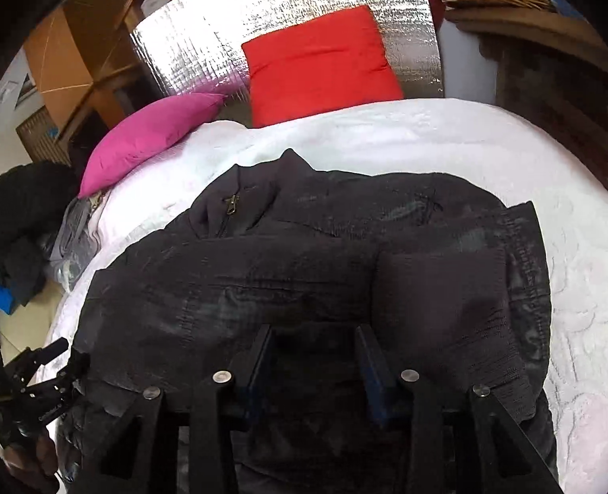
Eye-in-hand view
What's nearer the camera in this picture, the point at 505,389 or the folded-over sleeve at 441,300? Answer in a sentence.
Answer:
Pretty sure it's the point at 505,389.
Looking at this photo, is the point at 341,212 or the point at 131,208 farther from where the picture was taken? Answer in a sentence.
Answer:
It's the point at 131,208.
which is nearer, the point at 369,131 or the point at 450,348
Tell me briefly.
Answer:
The point at 450,348, I think.
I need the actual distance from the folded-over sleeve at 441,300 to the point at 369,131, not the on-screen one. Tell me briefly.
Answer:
Approximately 305 millimeters.
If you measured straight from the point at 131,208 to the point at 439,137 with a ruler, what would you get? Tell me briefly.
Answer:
Roughly 641 millimeters in a straight line.
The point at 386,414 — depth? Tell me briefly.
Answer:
About 61 millimeters.
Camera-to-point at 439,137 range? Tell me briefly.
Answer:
Approximately 289 millimeters.
